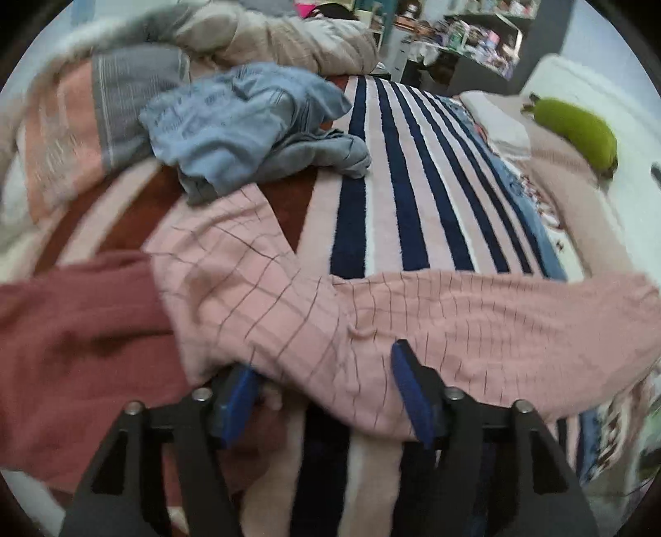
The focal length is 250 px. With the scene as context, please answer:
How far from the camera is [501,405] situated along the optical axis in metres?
0.148

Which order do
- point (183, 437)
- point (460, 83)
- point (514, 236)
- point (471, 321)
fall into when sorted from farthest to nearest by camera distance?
point (460, 83)
point (514, 236)
point (471, 321)
point (183, 437)

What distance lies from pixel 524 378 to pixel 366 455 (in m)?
0.157

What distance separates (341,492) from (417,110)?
0.868 m

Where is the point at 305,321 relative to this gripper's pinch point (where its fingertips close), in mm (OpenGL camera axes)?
(-10, 15, 15)

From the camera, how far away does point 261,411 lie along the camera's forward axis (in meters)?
0.106

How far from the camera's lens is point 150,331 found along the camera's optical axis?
0.101 m

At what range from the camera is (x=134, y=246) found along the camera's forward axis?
7.91 inches

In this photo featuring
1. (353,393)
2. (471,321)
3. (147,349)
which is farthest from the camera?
(471,321)

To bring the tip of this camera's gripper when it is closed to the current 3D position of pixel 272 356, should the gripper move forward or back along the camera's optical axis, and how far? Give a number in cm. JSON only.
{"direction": "back", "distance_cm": 3.1}

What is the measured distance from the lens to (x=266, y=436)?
0.102m

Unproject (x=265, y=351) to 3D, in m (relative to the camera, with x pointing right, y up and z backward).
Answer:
(-0.026, -0.030, -0.100)

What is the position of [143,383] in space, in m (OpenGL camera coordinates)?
(-0.087, -0.050, -0.089)

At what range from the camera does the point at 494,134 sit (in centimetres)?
55.2

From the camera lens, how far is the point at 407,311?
20.0 centimetres

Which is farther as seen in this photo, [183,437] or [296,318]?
[296,318]

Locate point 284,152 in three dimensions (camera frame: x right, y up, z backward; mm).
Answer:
(-48, 140, -256)

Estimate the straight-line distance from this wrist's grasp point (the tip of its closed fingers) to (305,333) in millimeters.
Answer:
23

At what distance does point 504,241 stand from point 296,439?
1.231 ft

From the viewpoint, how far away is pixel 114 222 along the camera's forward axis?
0.211m

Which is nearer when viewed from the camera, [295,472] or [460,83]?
[295,472]

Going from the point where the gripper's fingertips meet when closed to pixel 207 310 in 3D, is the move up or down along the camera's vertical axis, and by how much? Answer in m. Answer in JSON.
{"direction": "up", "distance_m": 0.020}

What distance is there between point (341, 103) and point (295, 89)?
0.270 feet

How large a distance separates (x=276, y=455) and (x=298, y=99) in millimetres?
331

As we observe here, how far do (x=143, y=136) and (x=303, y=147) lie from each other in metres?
0.257

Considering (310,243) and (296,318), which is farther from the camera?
(310,243)

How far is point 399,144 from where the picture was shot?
42.8 cm
